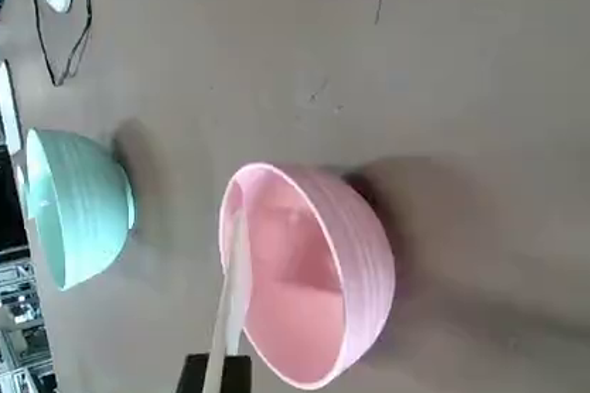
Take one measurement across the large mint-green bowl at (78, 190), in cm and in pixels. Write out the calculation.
True span ≈ 16.8 cm
Opposite edges: (80, 136), (80, 282)
Span in the image = 282 − 136 = 146 px
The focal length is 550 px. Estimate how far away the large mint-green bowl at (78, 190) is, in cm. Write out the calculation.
Depth = focal length × true span ÷ span in the image = 550 × 16.8 ÷ 146 = 63.3 cm
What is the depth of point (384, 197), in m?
0.29
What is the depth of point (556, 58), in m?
0.20
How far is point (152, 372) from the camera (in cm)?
74.9
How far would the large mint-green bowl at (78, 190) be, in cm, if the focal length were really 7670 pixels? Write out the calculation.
Depth = focal length × true span ÷ span in the image = 7670 × 16.8 ÷ 146 = 882.6 cm
